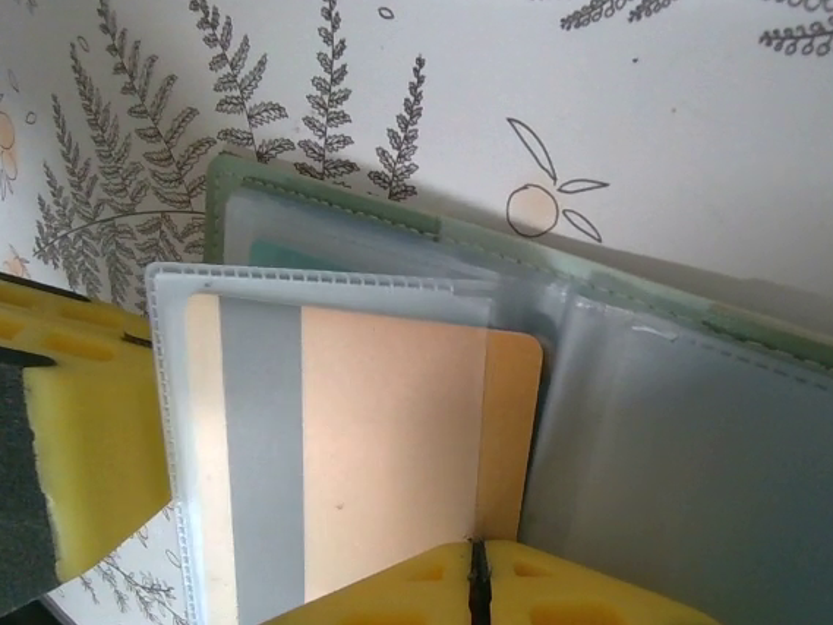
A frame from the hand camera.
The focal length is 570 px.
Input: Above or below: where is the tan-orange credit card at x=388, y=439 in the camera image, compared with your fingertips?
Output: above
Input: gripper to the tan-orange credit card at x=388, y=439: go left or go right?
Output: left
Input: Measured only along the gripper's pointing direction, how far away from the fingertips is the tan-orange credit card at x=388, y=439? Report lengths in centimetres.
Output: 0.9
